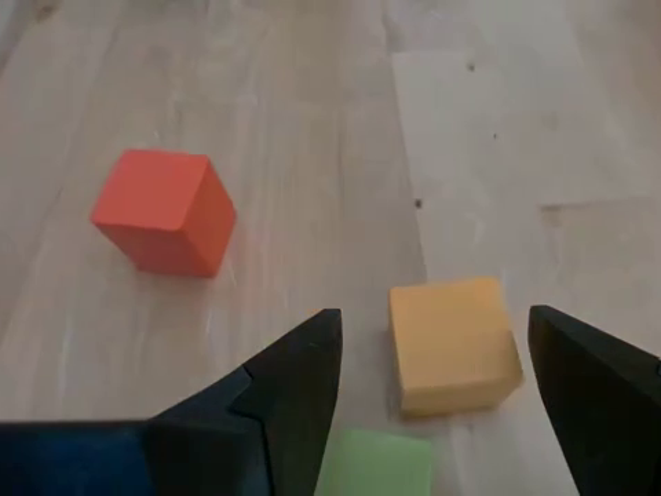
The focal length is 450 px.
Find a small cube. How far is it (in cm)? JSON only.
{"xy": [452, 331], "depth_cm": 11.6}
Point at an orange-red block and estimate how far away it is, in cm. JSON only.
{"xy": [164, 214], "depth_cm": 13.3}
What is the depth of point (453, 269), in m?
0.16
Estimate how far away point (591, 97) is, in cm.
20.3
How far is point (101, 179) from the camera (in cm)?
17.8
